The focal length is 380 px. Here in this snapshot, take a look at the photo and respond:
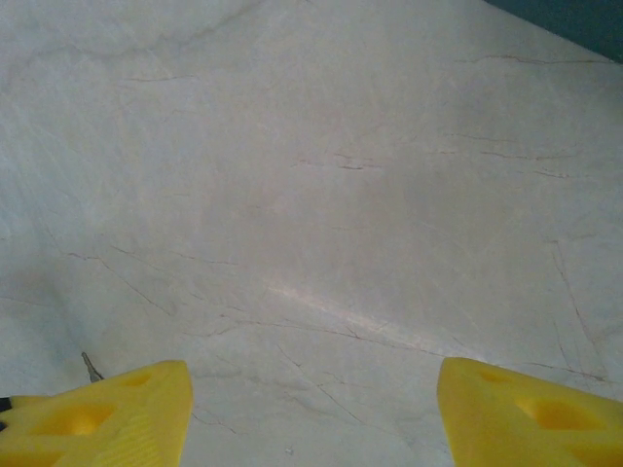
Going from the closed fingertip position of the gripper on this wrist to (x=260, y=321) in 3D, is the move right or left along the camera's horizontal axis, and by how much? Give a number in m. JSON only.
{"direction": "left", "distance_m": 0.026}

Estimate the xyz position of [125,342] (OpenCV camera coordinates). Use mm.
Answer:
(-120, 71, 251)

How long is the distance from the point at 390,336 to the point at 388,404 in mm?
38

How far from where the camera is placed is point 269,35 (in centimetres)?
15.5

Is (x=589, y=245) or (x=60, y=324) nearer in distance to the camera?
(x=589, y=245)

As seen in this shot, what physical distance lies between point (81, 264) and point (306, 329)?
0.157 metres

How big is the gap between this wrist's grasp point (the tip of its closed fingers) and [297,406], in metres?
0.131

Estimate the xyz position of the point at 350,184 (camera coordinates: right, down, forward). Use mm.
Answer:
(18, -21, 161)

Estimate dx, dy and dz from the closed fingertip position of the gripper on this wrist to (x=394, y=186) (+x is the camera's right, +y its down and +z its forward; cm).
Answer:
(3.4, -5.5, 6.1)

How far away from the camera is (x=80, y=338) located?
269mm

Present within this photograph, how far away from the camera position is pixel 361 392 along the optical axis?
0.624ft

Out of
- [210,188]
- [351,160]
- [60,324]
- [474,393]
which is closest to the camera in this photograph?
[474,393]

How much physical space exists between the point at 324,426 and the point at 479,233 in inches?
5.24

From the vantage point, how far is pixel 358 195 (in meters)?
0.161

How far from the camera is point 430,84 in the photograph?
138 mm

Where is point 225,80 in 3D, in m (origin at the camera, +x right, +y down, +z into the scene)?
(-0.036, -0.068, 0.168)

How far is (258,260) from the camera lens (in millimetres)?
190

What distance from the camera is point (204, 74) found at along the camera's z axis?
0.172m

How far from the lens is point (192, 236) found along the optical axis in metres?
0.202

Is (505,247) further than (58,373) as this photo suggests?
No

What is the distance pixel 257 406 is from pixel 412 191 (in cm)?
15.3

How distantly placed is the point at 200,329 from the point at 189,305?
1.5cm

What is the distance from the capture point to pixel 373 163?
0.155 metres

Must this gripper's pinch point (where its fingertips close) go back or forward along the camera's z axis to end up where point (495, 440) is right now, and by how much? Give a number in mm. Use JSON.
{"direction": "back", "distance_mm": 27}

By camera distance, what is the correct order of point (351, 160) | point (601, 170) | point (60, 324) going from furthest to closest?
point (60, 324) → point (351, 160) → point (601, 170)

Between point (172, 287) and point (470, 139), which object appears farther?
point (172, 287)

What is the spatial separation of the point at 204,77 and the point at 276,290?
106 millimetres
